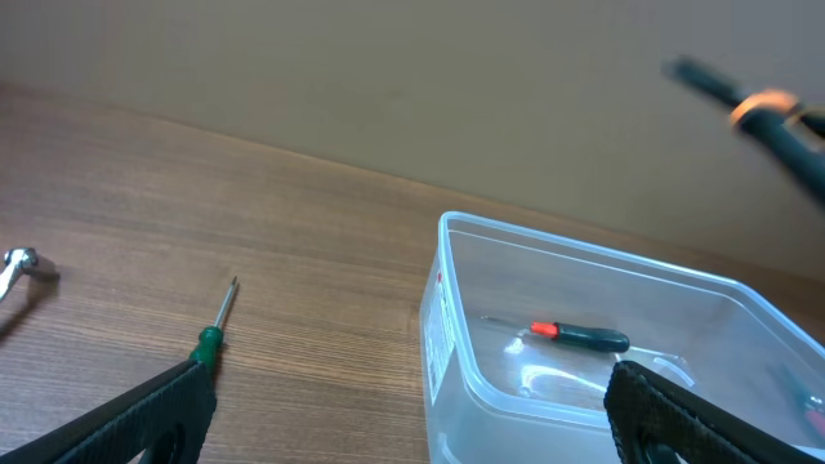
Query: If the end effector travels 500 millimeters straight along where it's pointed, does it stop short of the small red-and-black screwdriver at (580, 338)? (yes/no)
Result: no
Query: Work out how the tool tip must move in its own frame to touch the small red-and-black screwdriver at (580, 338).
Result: 6.0 inches to the right; 7.2 inches down; 9.0 inches forward.
